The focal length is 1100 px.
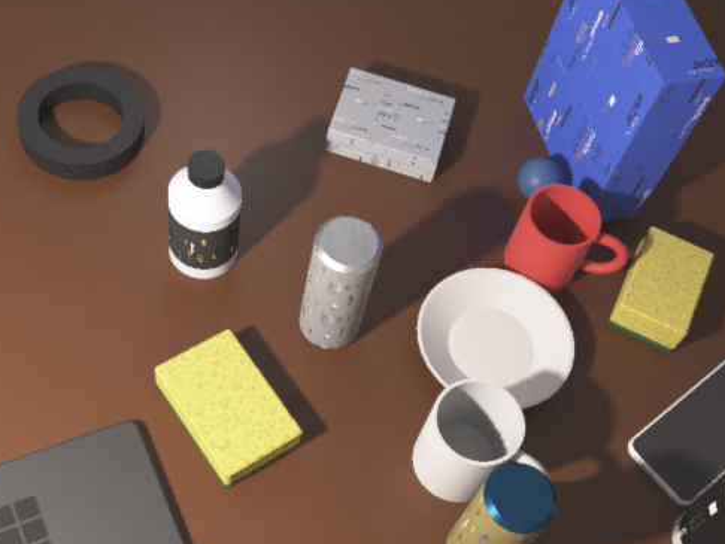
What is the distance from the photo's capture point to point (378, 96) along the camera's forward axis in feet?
3.496

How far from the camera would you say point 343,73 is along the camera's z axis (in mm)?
1116

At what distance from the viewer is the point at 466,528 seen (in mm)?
806

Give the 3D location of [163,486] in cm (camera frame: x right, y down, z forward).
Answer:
(-15.8, 17.1, 86.4)

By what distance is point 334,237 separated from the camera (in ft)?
2.789

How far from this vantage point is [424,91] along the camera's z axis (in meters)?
1.077

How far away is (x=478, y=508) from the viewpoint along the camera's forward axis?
774mm

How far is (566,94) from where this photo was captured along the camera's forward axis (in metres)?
1.047

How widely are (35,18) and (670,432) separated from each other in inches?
28.36

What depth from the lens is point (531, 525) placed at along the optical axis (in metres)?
0.750

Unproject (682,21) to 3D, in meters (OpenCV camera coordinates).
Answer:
(0.266, -0.208, 0.929)
